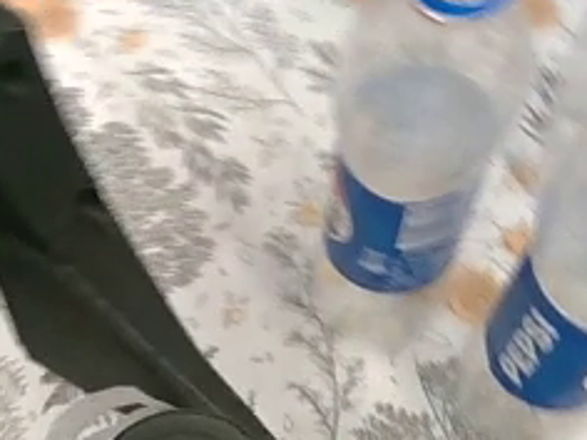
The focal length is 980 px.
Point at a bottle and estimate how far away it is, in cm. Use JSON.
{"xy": [439, 60], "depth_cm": 28.2}
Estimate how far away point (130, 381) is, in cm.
21.7
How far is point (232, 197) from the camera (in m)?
0.495
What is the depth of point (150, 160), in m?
0.505
